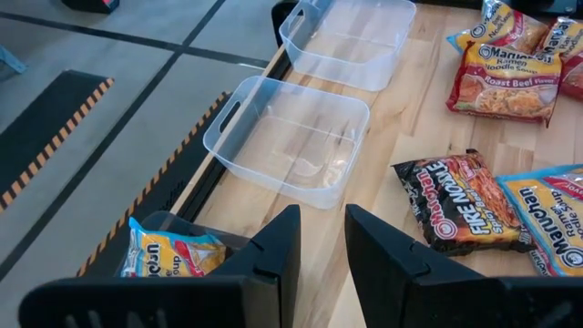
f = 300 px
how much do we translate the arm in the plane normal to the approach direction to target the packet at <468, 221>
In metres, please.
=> 0.185 m to the right, then 0.115 m down
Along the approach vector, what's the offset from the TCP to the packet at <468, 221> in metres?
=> 0.192 m
